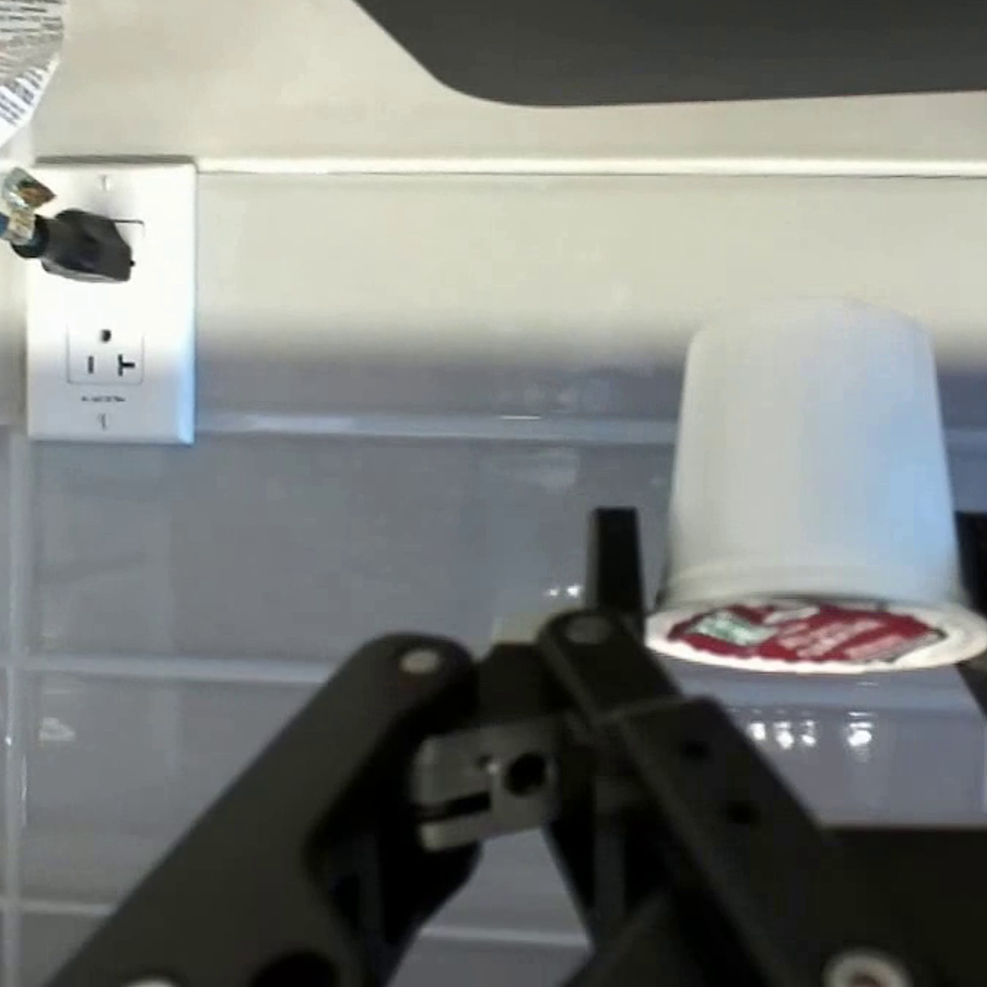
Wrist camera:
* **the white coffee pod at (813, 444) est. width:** 0.041 m
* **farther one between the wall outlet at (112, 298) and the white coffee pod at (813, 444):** the wall outlet
